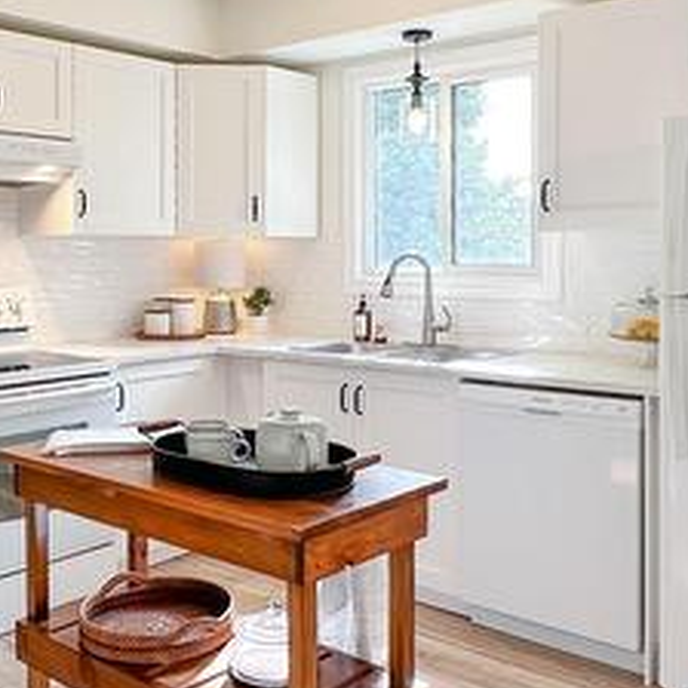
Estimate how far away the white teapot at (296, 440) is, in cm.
192.0
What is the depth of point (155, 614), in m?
2.33
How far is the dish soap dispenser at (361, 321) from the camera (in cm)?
446.1
